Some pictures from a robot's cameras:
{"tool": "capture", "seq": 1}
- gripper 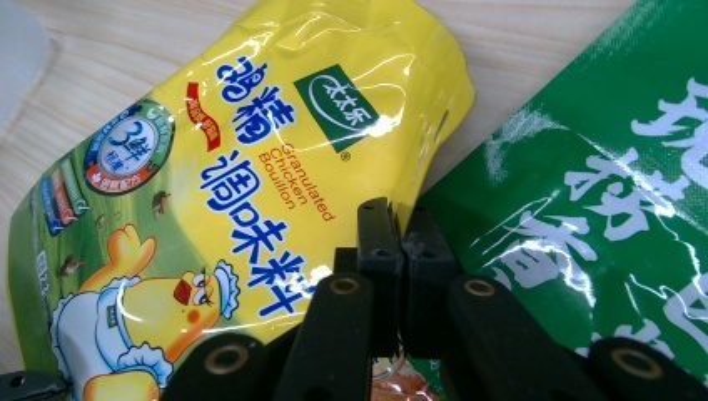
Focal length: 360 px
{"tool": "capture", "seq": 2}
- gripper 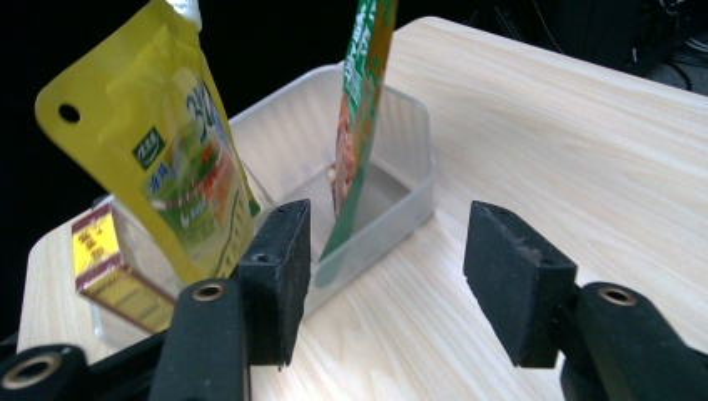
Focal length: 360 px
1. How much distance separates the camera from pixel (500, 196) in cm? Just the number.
29.2
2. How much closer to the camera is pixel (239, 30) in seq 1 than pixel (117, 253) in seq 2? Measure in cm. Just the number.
3.0
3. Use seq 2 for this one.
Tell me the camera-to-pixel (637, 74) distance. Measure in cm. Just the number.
120.3
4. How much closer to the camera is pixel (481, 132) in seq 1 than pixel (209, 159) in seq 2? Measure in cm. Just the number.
8.0
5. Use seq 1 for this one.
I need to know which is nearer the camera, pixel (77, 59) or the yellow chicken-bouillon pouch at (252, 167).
yellow chicken-bouillon pouch at (252, 167)
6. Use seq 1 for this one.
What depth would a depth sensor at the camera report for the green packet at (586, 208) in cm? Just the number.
9.9
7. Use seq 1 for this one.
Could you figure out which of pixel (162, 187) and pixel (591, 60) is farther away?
pixel (162, 187)
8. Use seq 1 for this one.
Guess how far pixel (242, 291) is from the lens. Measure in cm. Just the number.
11.4
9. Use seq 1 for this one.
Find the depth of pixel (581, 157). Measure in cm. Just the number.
10.3
